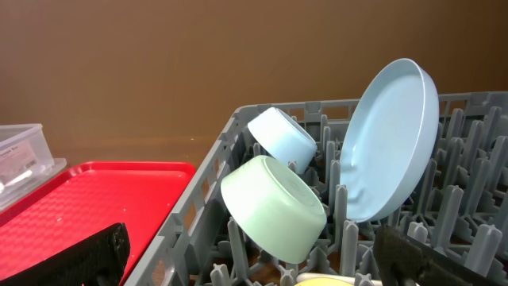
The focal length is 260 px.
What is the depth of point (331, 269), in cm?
27.2
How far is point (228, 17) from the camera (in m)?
0.534
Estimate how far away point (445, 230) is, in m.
0.265
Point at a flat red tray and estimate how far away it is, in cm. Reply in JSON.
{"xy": [104, 198], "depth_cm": 45.4}
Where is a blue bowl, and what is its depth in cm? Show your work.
Pixel: (282, 137)
Opposite edges: (260, 114), (308, 163)
Apparent size = √((308 − 260)² + (163 − 114)²) = 69 px
True size ≈ 10.2 cm
Distance from the camera = focal length × true size / apparent size = 260 × 10.2 / 69 = 38.4 cm
